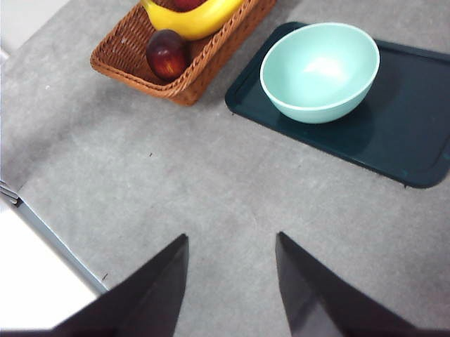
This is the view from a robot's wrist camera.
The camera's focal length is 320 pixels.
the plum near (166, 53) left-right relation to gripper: left
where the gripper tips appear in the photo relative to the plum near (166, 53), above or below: below
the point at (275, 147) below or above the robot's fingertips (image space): above
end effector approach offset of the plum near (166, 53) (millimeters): 343
